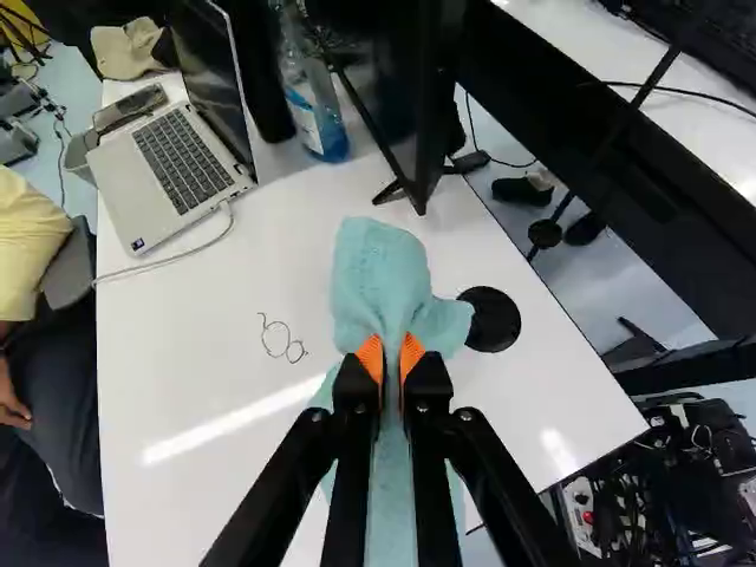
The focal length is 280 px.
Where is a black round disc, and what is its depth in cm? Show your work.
Pixel: (489, 319)
Endpoints: (485, 286), (496, 352)
Apparent span = √((496 − 485)² + (352 − 286)²) = 67 px
Physical span ≈ 8.9 cm
Depth = focal length × physical span ÷ apparent span = 280 × 8.9 ÷ 67 = 37.2 cm
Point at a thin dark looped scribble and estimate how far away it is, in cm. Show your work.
Pixel: (285, 341)
Endpoints: (265, 349), (289, 328)
Apparent span = √((289 − 265)² + (349 − 328)²) = 32 px
Physical span ≈ 4.0 cm
Depth = focal length × physical span ÷ apparent span = 280 × 4.0 ÷ 32 = 35.0 cm
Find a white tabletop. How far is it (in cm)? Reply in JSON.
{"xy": [177, 378], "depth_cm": 35.6}
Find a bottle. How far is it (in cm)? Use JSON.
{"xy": [313, 100], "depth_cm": 40.4}
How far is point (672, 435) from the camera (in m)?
0.792
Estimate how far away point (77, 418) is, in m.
0.518
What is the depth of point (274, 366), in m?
0.357
